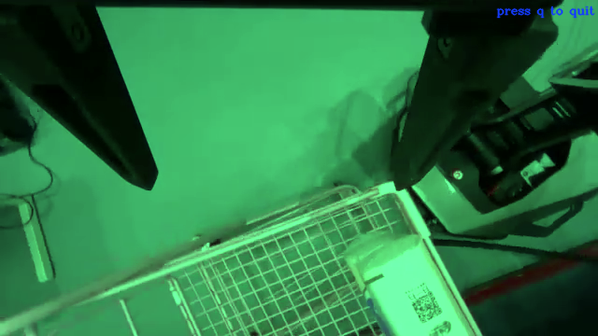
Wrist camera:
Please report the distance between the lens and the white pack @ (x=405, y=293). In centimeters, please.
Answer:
33.4 centimeters.
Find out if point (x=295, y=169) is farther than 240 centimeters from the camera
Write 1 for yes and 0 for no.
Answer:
0
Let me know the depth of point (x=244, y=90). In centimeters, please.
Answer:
108.9 centimeters.
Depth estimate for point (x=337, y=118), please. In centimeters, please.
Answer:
106.7 centimeters.
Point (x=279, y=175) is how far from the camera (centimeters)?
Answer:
105.0 centimeters.
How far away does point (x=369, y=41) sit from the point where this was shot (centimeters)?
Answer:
109.7 centimeters.
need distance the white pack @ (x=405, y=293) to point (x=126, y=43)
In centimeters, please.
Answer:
125.2 centimeters.
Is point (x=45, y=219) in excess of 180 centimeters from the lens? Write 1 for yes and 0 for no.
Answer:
0
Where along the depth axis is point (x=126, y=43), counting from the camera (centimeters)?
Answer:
112.3 centimeters.
